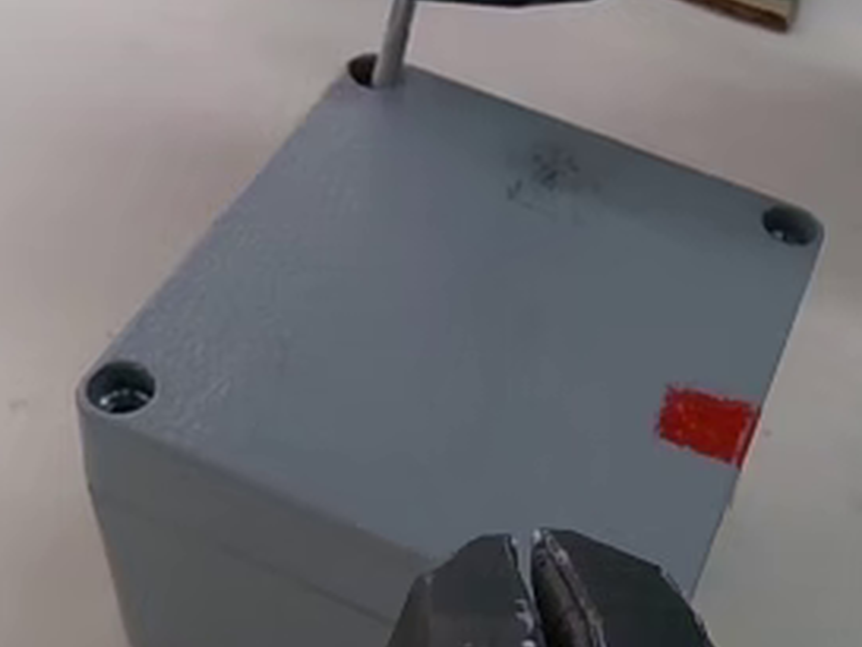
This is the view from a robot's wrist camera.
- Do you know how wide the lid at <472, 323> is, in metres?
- About 0.071 metres.
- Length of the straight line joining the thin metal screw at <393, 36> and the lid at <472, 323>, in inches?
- About 1.9 inches.
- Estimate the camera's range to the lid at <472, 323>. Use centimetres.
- About 15.4 centimetres.
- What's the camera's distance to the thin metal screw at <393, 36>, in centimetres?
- About 17.3 centimetres.
